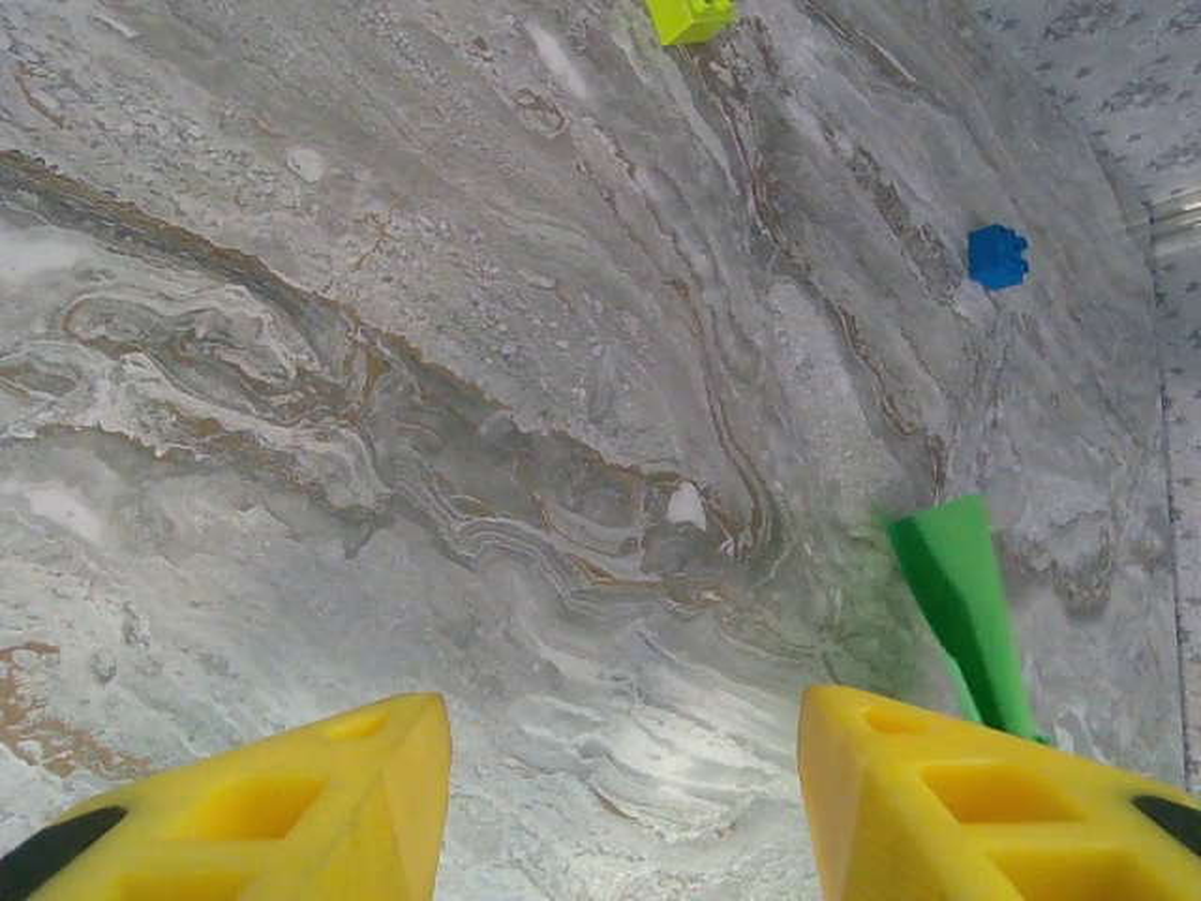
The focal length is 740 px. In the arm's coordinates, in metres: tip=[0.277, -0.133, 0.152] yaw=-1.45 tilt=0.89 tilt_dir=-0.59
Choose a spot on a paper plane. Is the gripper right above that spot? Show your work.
Paper plane: pixel (963, 590)
Spot straight below the gripper: (300, 654)
Offset right in the image ≈ 0.322 m
Offset up in the image ≈ 0.015 m
Image right, in the arm's axes = (cos(yaw), sin(yaw)) = (cos(-1.45), sin(-1.45)) = (0.121, -0.993)
Image up, in the arm's axes = (-sin(yaw), cos(yaw)) = (0.993, 0.121)
Move = offset right × image right + offset up × image up = 0.322 × (0.121, -0.993) + 0.015 × (0.993, 0.121) = (0.054, -0.318) m
Goal = tip + move = (0.277, -0.133) + (0.054, -0.318) = (0.331, -0.451) m
Distance to move = √(0.054² + (-0.318)²) = 0.323 m
Lined up (within 0.02 m)? 0.323 ≥ 0.02, so no
